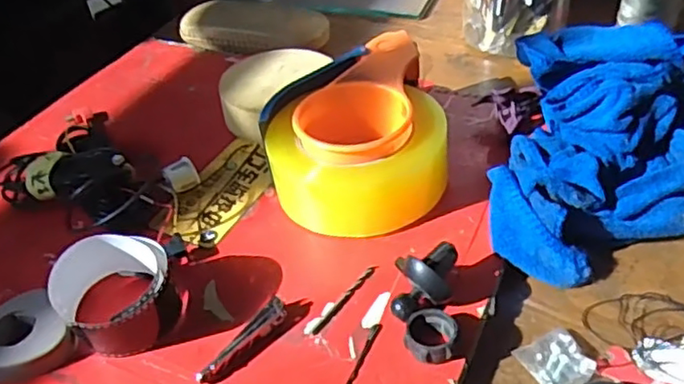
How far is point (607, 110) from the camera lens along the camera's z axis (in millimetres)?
435

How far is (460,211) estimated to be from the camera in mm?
426

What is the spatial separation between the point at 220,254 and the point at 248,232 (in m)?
0.025

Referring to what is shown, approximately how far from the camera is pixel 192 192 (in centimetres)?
46.4

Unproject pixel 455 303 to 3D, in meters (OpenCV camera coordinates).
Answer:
(0.064, 0.063, 0.368)

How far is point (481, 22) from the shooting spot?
59.6 cm

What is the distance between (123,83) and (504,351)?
425 mm

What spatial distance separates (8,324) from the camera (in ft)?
1.215

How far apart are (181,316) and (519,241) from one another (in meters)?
0.205

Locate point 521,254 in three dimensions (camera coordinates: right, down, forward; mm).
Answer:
(107, 37, 387)

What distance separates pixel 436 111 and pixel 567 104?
95 mm

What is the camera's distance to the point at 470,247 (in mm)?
402

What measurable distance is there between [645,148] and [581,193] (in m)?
0.089

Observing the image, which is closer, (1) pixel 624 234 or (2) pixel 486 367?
(2) pixel 486 367

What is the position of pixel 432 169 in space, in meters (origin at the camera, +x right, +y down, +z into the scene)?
(0.059, -0.015, 0.421)

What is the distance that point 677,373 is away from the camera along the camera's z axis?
33.7cm

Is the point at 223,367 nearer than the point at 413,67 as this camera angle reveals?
Yes

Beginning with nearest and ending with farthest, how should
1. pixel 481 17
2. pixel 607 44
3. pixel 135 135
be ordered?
pixel 607 44
pixel 135 135
pixel 481 17

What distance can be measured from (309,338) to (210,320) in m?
0.062

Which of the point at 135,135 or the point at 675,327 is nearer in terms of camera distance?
the point at 675,327

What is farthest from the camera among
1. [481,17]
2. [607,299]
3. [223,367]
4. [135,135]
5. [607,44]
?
[481,17]

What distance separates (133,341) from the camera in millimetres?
362

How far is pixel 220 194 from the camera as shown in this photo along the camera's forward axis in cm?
46.6
